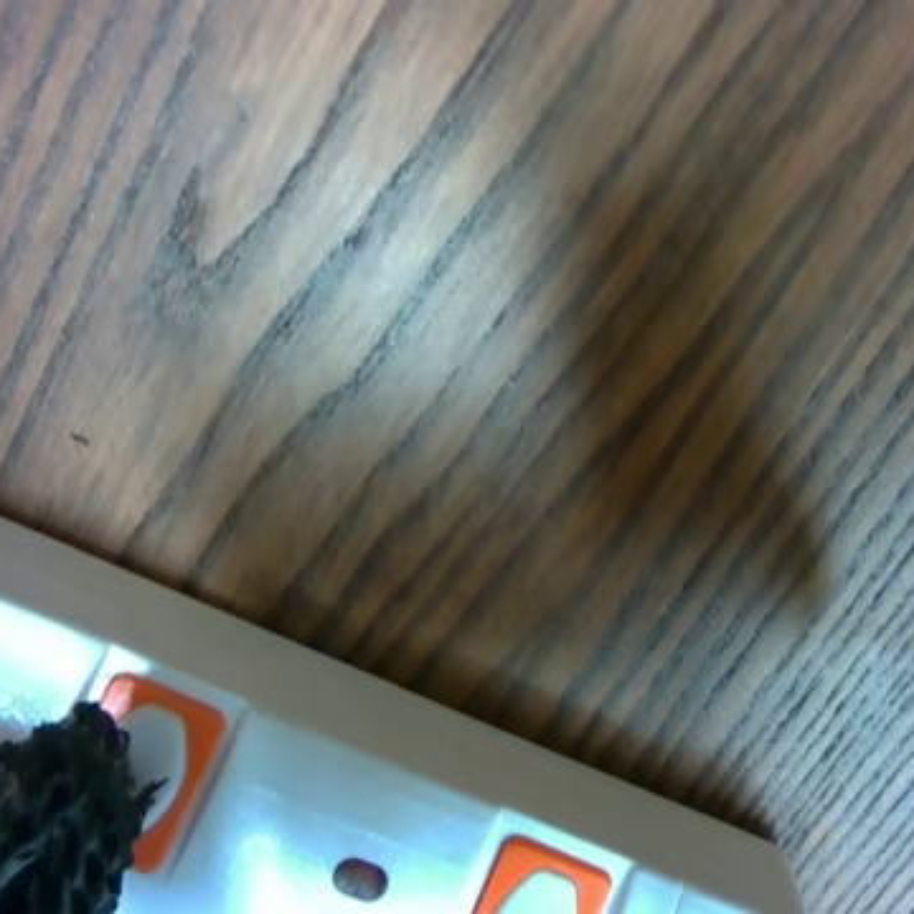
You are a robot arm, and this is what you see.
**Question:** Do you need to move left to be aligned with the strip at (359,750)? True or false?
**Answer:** True.

